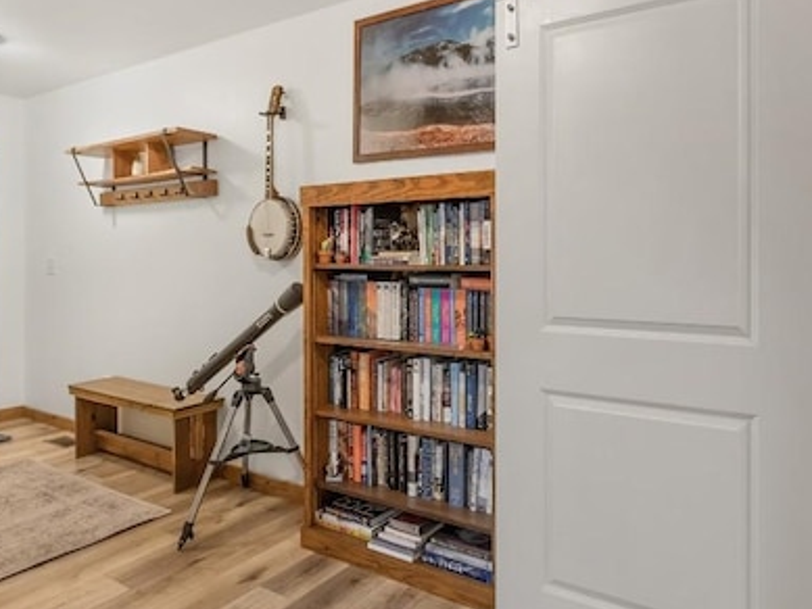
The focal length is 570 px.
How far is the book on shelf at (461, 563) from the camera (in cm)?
207.4
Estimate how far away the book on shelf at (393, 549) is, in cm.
218.9
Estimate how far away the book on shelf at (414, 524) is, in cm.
223.6
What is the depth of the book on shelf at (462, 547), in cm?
213.7
